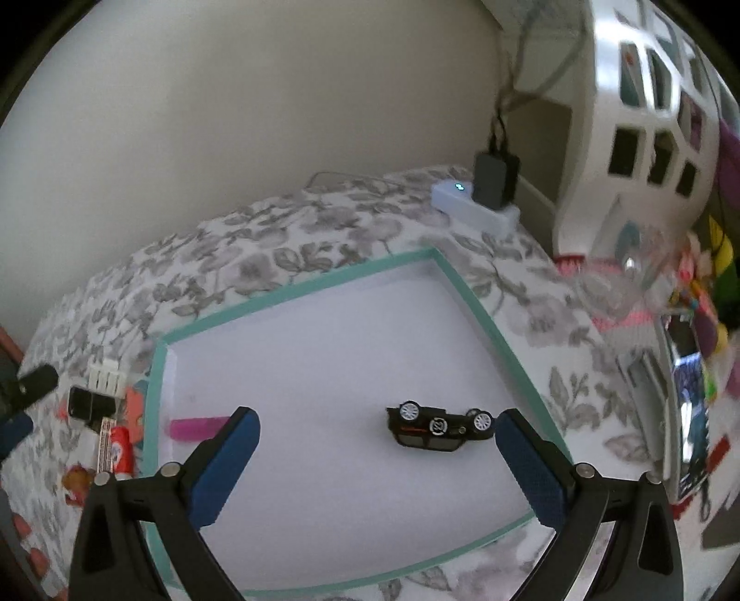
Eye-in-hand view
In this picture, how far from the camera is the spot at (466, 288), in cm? 22.7 centimetres
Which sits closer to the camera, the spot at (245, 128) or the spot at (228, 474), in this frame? the spot at (228, 474)
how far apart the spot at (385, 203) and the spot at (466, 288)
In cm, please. 21.8 centimetres
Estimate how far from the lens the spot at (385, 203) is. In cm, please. 37.9 centimetres
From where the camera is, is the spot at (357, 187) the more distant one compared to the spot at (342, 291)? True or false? true
